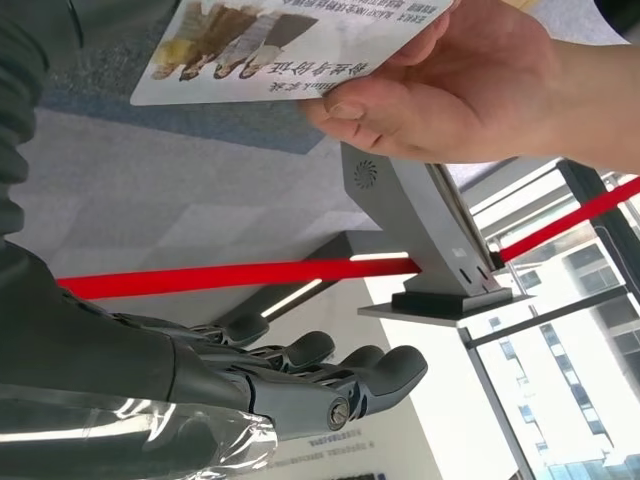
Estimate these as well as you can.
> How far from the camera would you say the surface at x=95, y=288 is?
69 cm
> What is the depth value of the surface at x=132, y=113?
148 cm
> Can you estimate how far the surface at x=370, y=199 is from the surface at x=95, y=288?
84 cm
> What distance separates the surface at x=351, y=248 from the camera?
321 cm
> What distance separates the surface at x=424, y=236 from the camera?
120 cm
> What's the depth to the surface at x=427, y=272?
119 cm
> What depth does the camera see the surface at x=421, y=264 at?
120 cm
